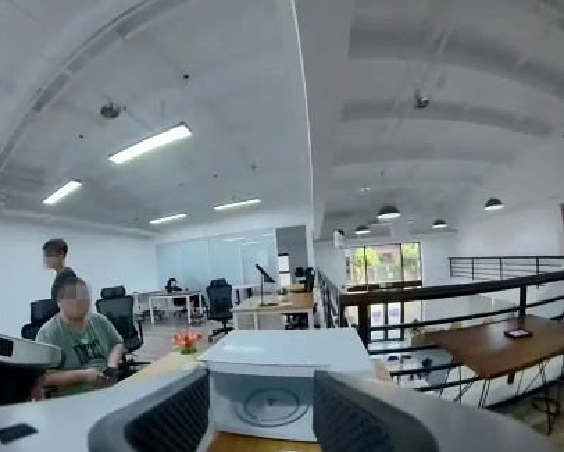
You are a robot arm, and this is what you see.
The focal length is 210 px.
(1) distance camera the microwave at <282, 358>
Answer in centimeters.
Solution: 45.3
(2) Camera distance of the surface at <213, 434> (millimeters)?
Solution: 392
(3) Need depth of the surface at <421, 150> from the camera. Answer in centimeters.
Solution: 380.9
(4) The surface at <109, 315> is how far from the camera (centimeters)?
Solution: 199.4
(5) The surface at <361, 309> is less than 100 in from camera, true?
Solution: yes
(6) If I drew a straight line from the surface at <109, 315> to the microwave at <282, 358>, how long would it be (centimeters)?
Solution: 280.6
